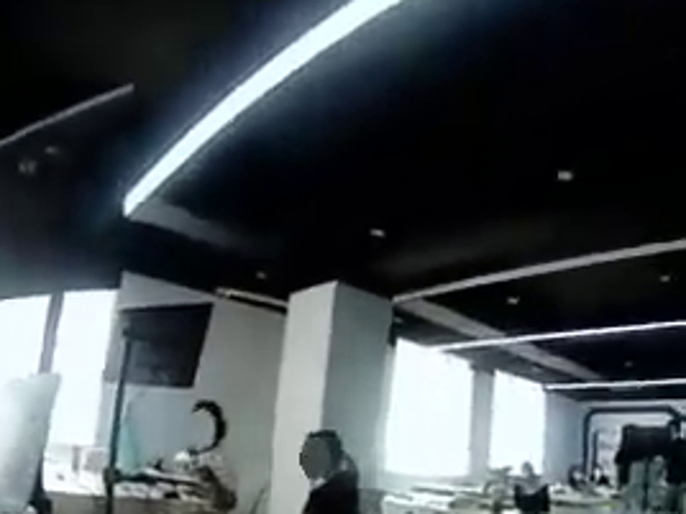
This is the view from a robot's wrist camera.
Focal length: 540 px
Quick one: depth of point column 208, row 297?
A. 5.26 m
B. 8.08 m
A
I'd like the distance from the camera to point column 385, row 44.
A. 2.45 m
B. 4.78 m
A
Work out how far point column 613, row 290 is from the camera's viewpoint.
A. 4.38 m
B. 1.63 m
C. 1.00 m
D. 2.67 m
A
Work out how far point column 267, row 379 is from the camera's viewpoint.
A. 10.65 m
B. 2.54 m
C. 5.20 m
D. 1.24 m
C
